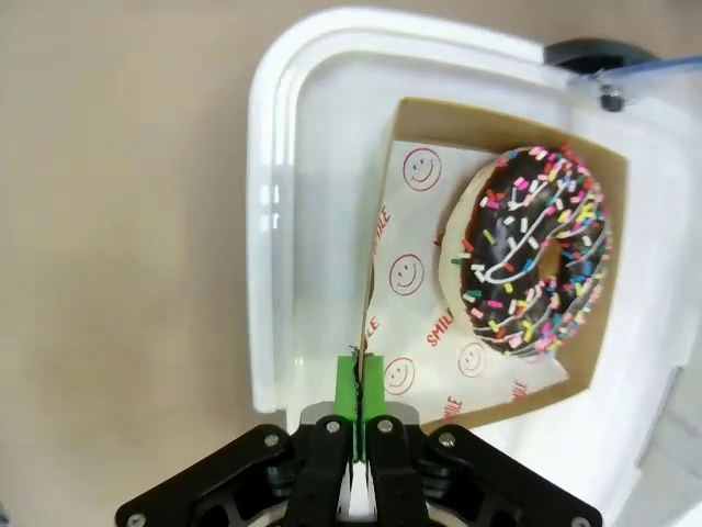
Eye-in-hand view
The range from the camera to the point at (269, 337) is 16.6 cm.
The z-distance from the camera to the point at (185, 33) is 15.1 cm.
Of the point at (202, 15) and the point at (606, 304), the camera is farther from the point at (606, 304).
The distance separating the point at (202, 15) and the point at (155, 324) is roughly 15.4 cm.
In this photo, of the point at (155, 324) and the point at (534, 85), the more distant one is the point at (155, 324).
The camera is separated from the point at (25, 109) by 14.5 cm.
